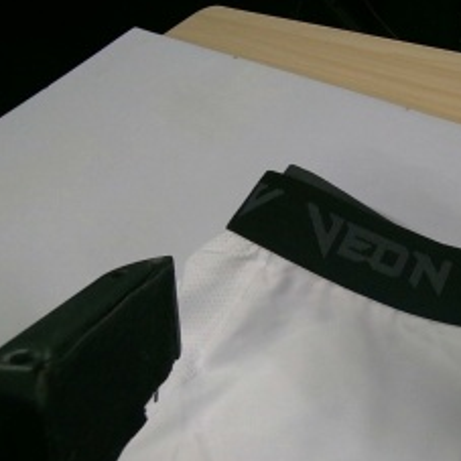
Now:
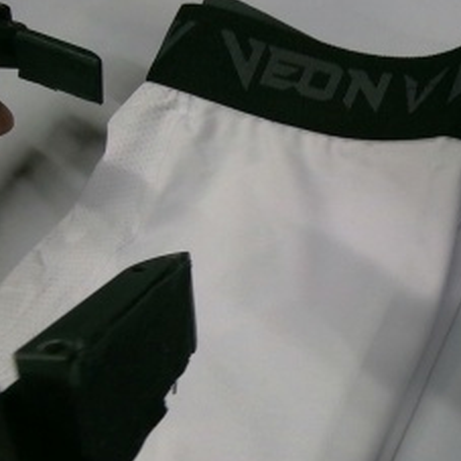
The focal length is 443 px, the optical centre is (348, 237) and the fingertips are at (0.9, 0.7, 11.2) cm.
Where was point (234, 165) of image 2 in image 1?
[305, 320]
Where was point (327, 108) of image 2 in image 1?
[395, 285]
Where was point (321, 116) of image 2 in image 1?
[390, 291]
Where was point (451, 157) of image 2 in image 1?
out of view
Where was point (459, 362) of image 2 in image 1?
out of view
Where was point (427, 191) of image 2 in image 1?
out of view
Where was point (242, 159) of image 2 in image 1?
[314, 316]
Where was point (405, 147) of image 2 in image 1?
out of view
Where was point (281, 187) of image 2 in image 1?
[348, 348]
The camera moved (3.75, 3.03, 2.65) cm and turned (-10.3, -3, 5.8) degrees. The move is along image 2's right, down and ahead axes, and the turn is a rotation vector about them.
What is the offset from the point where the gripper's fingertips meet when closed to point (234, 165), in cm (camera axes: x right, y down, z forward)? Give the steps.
Same point in image 1: (305, 320)
Lens distortion: small
Corrected for the turn = (305, 320) rotated by (10.3, 3, -5.8) degrees = (333, 242)
Parallax in x = 333 − 234 = 99 px
Pixels from centre = 333 − 348 = -15 px
Depth = (focal length × move right − pixels from centre × move ahead) / parallax = (443 × 3.75 − (-15) × 2.65) / 99 = (1661.25 − (-39.75)) / 99 = 1701 / 99 = 17.2 cm
Right of the camera = (x − centre x) × depth / focal length = (234 − 348) × 17.2 / 443 = -4.4 cm
Down from the camera = (y − centre y) × depth / focal length = (165 − 237) × 17.2 / 443 = -2.8 cm
Offset = (right, down, depth) − fingertips = (-4.4, -2.8, 17.2) − (0.9, 0.7, 11.2) = (-5.3, -3.5, 6.0) cm
Would closing now pinch that exact spot? no
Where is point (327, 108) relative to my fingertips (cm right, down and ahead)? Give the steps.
Same point in image 1: (395, 285)
Lens distortion: small
Corrected for the turn = (395, 285) rotated by (10.3, 3, -5.8) degrees = (419, 199)
Parallax in x = 419 − 327 = 92 px
Pixels from centre = 419 − 348 = 71 px
Depth = (focal length × move right − pixels from centre × move ahead) / parallax = (443 × 3.75 − 71 × 2.65) / 92 = (1661.25 − 188.15) / 92 = 1473.1 / 92 = 16.0 cm
Right of the camera = (x − centre x) × depth / focal length = (327 − 348) × 16.0 / 443 = -0.8 cm
Down from the camera = (y − centre y) × depth / focal length = (108 − 237) × 16.0 / 443 = -4.7 cm
Offset = (right, down, depth) − fingertips = (-0.8, -4.7, 16.0) − (0.9, 0.7, 11.2) = (-1.7, -5.4, 4.8) cm
Would closing now pinch that exact spot? no
